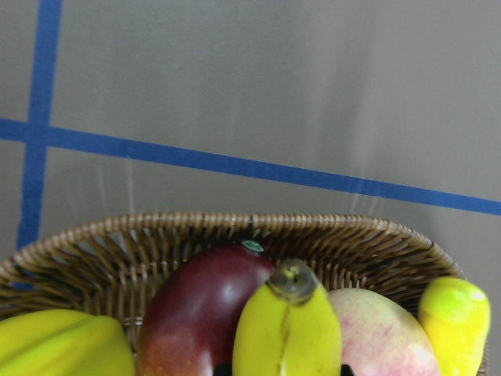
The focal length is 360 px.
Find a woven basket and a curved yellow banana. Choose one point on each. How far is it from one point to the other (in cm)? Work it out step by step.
Woven basket: at (105, 266), depth: about 18.7 cm
Curved yellow banana: at (287, 336), depth: about 12.7 cm
Offset in the image plane: about 8.9 cm
Depth offset = 18.7 - 12.7 = 6.0 cm
Total distance = sqrt(offset in the image plane^2 + depth offset^2) = sqrt(8.9^2 + 6.0^2) = 10.7 cm
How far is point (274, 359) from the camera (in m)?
0.125
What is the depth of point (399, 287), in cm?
23.2
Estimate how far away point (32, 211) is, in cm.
19.5
